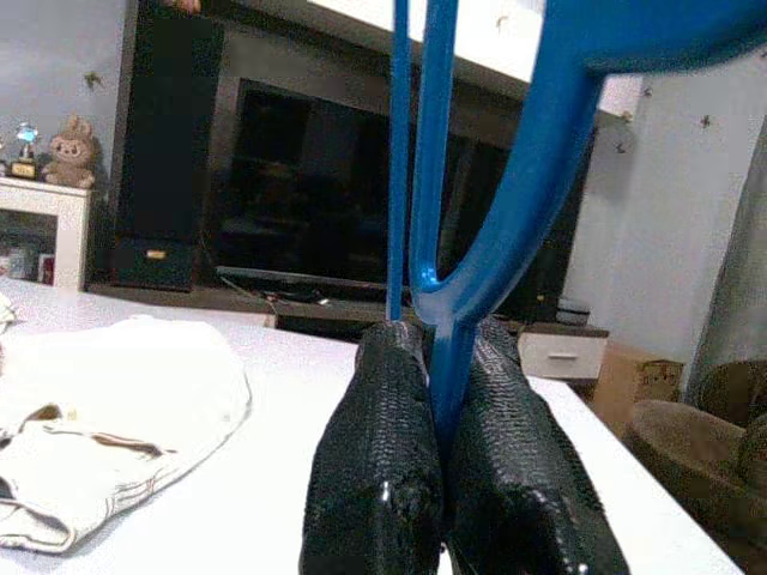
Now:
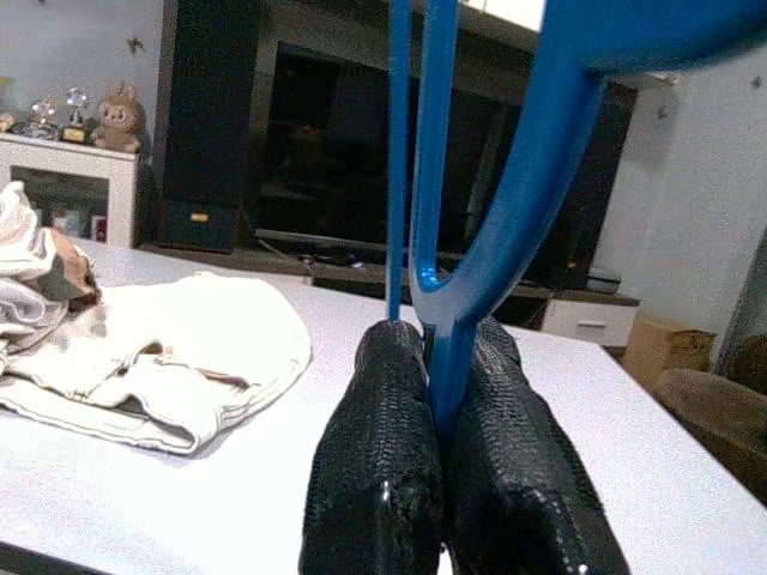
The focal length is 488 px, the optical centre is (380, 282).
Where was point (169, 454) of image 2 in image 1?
[36, 554]
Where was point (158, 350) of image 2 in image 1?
[54, 414]
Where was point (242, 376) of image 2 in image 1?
[155, 442]
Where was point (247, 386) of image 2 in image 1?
[160, 453]
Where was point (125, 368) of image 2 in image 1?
[7, 439]
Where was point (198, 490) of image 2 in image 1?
out of view
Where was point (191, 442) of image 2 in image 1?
[65, 537]
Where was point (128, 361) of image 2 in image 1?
[13, 429]
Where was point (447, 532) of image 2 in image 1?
on the gripper
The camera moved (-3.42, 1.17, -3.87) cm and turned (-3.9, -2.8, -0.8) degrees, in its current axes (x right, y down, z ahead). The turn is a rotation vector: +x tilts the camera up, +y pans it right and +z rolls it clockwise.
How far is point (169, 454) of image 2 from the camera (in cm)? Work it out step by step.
Match in image 1: (36, 554)
Lens distortion: small
Without the rotation = (36, 554) rotated by (3.9, 2.8, 0.8) degrees = (78, 500)
Shift in x = 78 − 169 = -91 px
Pixels from centre = 78 − 380 = -302 px
Depth = (focal length × move right − pixels from centre × move ahead) / shift = (488 × (-3.42) − (-302) × (-3.87)) / (-91) = (-1668.96 − 1168.74) / (-91) = -2837.7 / (-91) = 31.2 cm
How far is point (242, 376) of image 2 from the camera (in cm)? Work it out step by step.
Match in image 1: (155, 442)
Lens distortion: small
Without the rotation = (155, 442) rotated by (3.9, 2.8, 0.8) degrees = (185, 400)
Shift in x = 185 − 242 = -57 px
Pixels from centre = 185 − 380 = -195 px
Depth = (focal length × move right − pixels from centre × move ahead) / shift = (488 × (-3.42) − (-195) × (-3.87)) / (-57) = (-1668.96 − 754.65) / (-57) = -2423.61 / (-57) = 42.5 cm
